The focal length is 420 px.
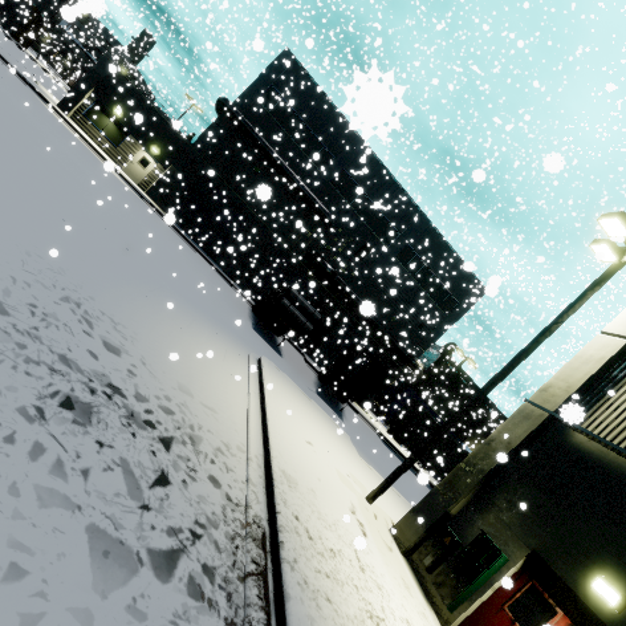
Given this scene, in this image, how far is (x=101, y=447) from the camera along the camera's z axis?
4606 mm

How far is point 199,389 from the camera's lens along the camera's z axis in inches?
341

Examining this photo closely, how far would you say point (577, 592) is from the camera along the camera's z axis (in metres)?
6.88

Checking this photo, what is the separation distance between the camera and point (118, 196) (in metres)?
21.6

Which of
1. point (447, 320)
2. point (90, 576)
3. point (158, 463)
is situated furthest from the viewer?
point (447, 320)

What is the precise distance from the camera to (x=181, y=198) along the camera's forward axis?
32.8 metres

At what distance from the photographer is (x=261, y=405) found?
11111 millimetres

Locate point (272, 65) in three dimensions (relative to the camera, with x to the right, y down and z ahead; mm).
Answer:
(-3028, -18051, 32351)

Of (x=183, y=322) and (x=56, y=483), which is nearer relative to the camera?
(x=56, y=483)

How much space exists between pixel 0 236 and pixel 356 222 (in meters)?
29.9

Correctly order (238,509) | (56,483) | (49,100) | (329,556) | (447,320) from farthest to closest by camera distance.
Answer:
(447,320)
(49,100)
(329,556)
(238,509)
(56,483)

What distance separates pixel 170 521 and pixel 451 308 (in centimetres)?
3553

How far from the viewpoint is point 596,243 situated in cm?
1238

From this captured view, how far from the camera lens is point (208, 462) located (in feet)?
21.0

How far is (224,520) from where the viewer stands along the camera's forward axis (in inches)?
213

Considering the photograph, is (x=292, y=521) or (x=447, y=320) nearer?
(x=292, y=521)

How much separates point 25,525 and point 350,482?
9613mm

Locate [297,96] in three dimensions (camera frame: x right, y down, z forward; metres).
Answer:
(-1.21, -16.23, 33.07)

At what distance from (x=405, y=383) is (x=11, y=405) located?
160 feet

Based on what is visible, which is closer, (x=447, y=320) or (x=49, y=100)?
(x=49, y=100)

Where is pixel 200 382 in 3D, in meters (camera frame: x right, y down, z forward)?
(-2.44, 1.52, 9.07)

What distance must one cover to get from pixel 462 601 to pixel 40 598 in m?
8.09

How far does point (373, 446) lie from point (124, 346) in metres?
20.0
